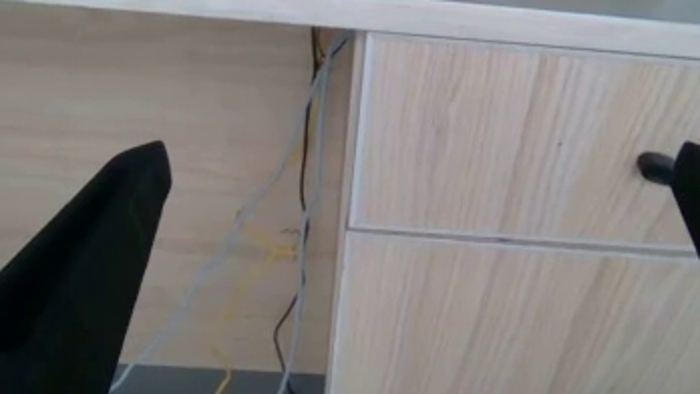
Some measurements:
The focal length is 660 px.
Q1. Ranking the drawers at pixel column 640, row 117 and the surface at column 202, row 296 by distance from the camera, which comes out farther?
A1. The surface at column 202, row 296, I'd say.

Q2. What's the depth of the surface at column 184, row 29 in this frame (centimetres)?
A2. It's about 83.4 cm away.

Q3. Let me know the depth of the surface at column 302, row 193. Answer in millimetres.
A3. It's 959 mm away.

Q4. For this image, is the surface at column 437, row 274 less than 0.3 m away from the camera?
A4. No

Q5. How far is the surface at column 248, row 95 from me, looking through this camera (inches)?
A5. I'd say 34.9 in.

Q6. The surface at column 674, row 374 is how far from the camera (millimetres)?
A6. Depth: 501 mm.

